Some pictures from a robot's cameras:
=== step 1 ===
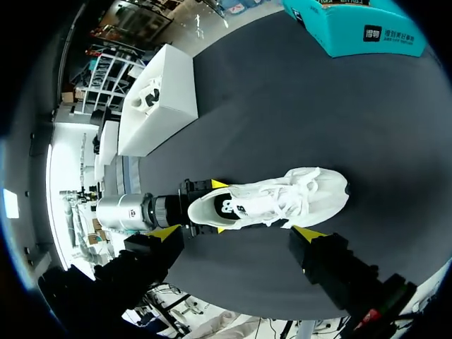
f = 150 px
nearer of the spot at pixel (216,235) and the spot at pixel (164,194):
the spot at pixel (216,235)
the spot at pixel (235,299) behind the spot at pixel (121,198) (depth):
6.9 centimeters
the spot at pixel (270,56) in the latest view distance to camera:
28.9 centimeters
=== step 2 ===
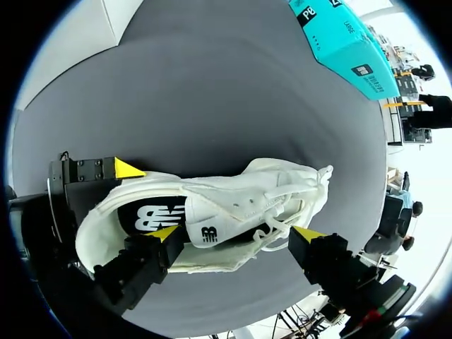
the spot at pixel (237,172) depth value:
19.5 centimeters
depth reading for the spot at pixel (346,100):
28.1 centimeters
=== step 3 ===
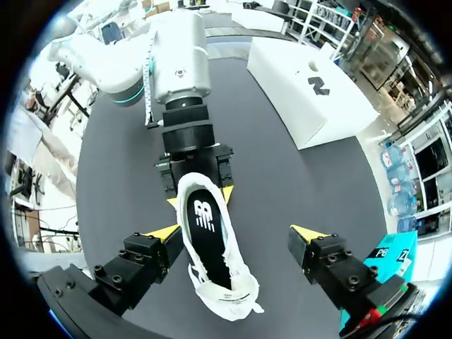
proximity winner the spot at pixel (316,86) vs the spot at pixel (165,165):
the spot at pixel (165,165)
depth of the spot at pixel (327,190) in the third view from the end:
19.5 centimeters
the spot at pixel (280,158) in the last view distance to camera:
34.3 centimeters
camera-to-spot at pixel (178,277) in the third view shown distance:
23.6 centimeters
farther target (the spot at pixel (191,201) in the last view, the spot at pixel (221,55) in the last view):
the spot at pixel (221,55) in the last view
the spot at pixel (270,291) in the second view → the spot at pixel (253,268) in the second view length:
11.3 centimeters
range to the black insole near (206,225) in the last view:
24.4 centimeters
